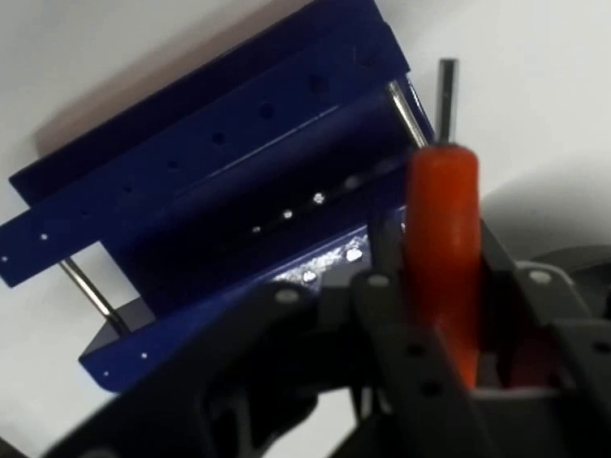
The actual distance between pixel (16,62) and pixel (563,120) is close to 0.276 metres.
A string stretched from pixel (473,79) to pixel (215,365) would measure 0.239 metres.
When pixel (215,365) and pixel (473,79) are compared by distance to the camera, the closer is pixel (215,365).
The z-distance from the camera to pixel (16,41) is 0.302 metres.
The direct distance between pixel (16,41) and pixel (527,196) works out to 0.270 metres.
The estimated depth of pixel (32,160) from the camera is 0.325 metres.
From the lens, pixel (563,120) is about 0.298 metres away.
